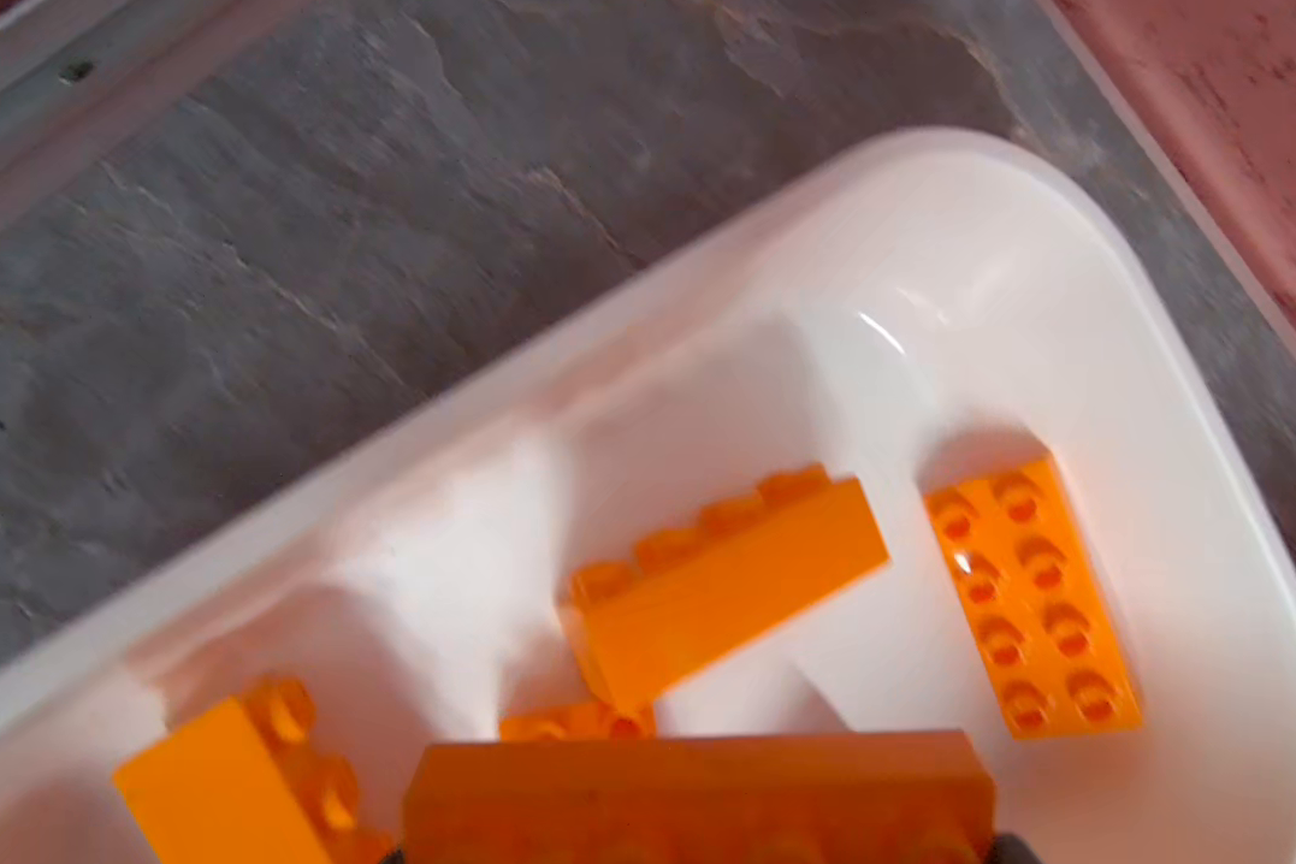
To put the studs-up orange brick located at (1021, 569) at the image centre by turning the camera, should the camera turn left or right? Right.
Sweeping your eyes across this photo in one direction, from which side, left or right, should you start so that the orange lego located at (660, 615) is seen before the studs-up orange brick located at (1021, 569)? Left.
